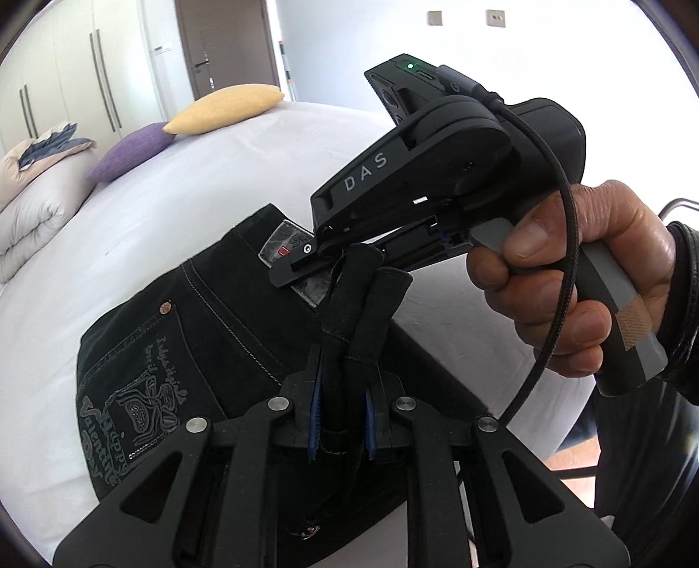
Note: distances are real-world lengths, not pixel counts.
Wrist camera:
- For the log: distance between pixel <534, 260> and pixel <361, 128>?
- 54.1cm
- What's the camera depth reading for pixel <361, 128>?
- 51.7cm
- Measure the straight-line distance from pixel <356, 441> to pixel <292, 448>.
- 3.5cm
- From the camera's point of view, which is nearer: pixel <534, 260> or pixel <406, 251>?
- Pixel <534, 260>
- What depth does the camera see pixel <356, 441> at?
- 8.6cm
